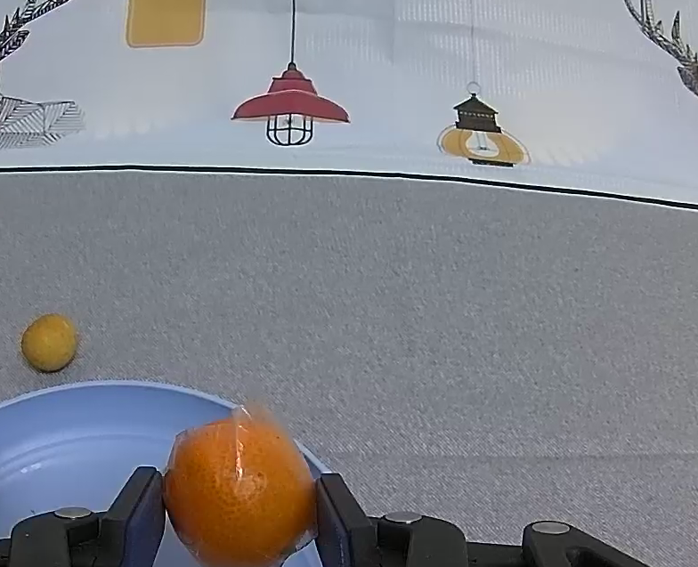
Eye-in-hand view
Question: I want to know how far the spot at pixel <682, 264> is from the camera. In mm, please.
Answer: The spot at pixel <682, 264> sits about 402 mm away.

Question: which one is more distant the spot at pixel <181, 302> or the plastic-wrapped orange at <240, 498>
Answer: The farther one is the spot at pixel <181, 302>.

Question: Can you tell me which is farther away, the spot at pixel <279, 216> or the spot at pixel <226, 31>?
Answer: The spot at pixel <226, 31> is further away.

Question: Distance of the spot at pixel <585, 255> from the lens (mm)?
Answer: Roughly 397 mm.

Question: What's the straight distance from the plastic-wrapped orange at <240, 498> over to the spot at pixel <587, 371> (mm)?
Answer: Somewhere around 246 mm.

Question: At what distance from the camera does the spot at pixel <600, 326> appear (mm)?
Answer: It's about 352 mm away.

